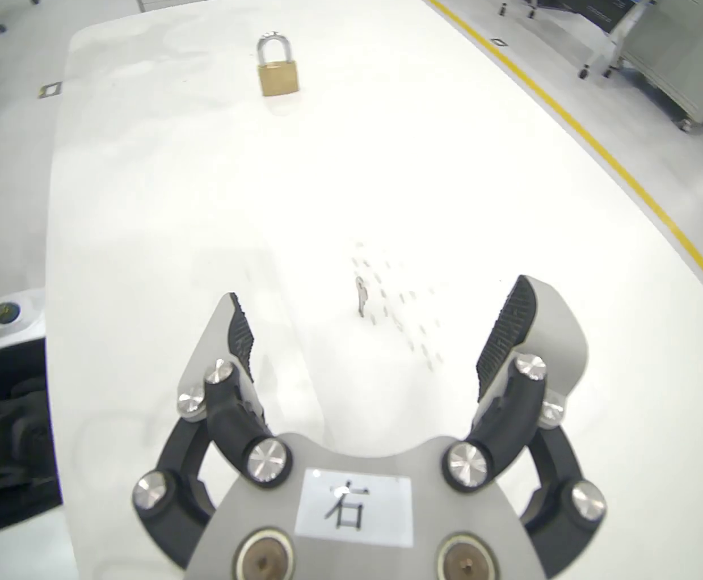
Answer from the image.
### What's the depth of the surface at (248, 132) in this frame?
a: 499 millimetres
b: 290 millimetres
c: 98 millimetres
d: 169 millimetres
b: 290 millimetres

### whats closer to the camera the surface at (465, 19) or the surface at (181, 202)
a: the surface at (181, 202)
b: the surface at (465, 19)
a: the surface at (181, 202)

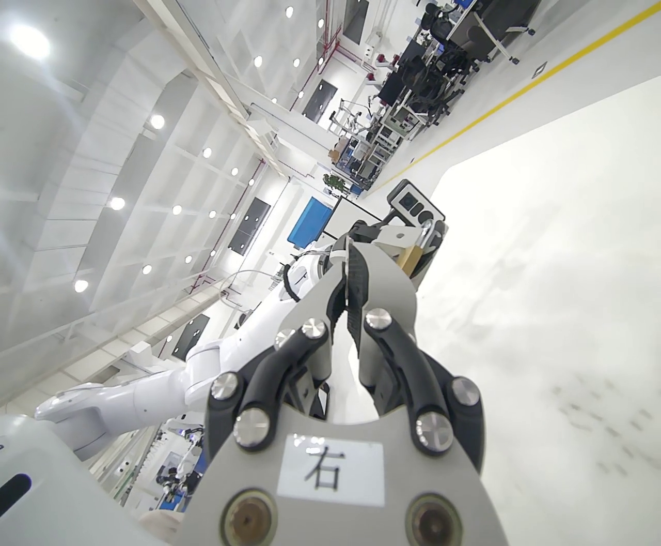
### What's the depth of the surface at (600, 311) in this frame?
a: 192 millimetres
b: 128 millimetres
a: 192 millimetres

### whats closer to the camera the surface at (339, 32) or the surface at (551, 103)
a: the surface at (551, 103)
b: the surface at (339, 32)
a: the surface at (551, 103)

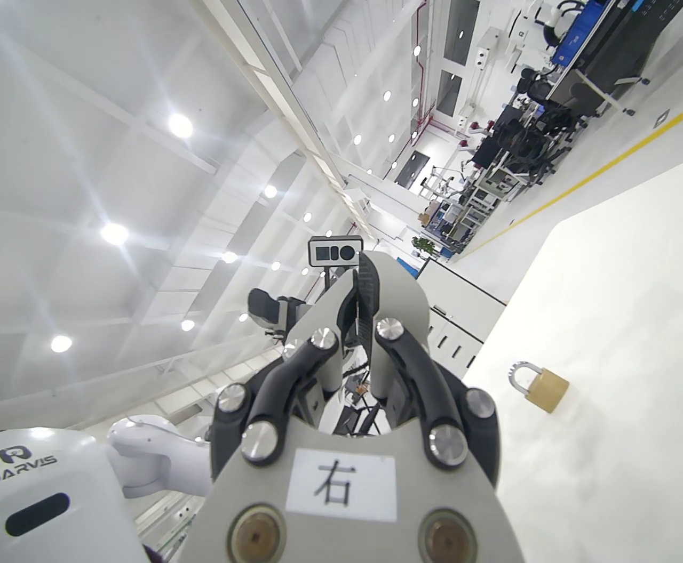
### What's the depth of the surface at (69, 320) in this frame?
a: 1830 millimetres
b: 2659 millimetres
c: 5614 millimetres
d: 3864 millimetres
b: 2659 millimetres

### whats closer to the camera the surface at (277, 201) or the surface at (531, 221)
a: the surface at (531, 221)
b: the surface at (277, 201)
a: the surface at (531, 221)

